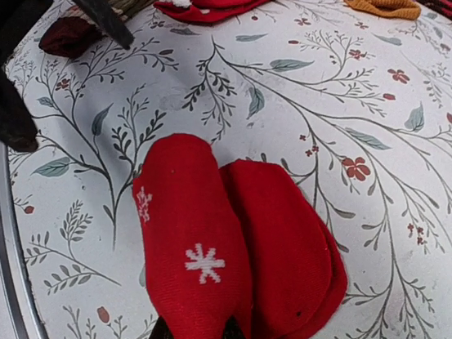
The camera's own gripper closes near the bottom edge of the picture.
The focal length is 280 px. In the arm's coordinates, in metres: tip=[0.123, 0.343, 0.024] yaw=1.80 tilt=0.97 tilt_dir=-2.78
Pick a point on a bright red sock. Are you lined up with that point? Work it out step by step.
Bright red sock: pixel (298, 270)
Going straight down, the gripper lands at: (205, 325)
Error right in the image ~ 0.039 m
Error up in the image ~ 0.017 m
Image right, in the arm's axes = (cos(yaw), sin(yaw)) = (cos(1.80), sin(1.80)) = (-0.227, 0.974)
Image up, in the arm's axes = (-sin(yaw), cos(yaw)) = (-0.974, -0.227)
Move = error right * image right + error up * image up = 0.039 * (-0.227, 0.974) + 0.017 * (-0.974, -0.227) = (-0.025, 0.034) m
Goal = tip + move = (0.123, 0.343) + (-0.025, 0.034) = (0.098, 0.377) m
Length of the move = sqrt((-0.025)**2 + 0.034**2) = 0.042 m
Lined up (within 0.02 m)? 0.042 >= 0.02, so no
